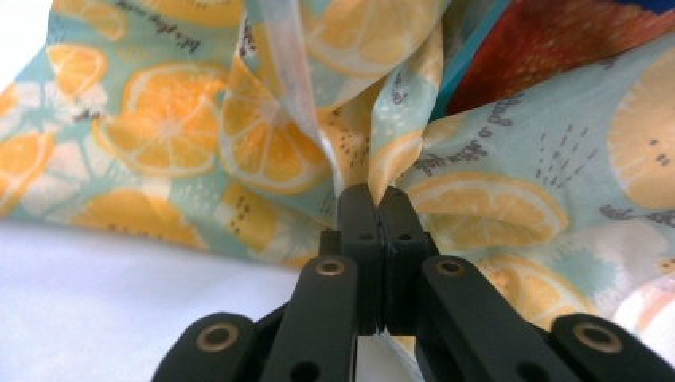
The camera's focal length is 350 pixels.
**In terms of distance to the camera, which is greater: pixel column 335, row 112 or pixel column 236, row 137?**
Pixel column 236, row 137

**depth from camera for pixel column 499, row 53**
4.1 inches

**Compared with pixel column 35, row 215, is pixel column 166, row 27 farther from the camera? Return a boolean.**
True

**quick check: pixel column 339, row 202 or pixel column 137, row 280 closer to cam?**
Pixel column 339, row 202

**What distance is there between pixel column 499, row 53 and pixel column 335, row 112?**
2.1 inches

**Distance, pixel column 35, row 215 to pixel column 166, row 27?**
3.4 inches

